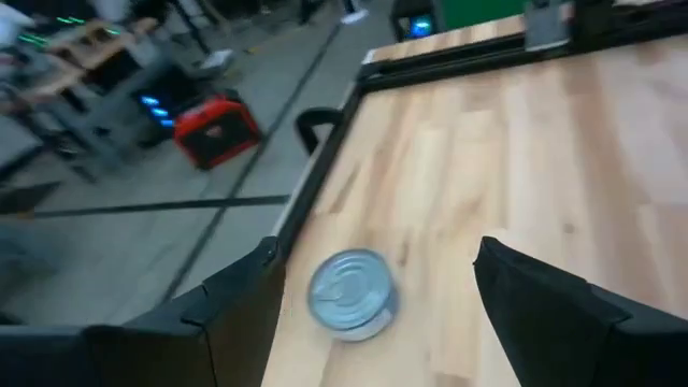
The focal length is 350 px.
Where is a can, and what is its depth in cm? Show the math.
Pixel: (352, 290)
Endpoints: (332, 255), (372, 335)
Apparent size = √((372 − 332)² + (335 − 255)²) = 89 px
Physical size ≈ 9.0 cm
Depth = focal length × physical size ÷ apparent size = 350 × 9.0 ÷ 89 = 35.4 cm
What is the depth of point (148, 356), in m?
0.045
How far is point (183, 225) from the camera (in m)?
2.206
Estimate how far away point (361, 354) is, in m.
0.325
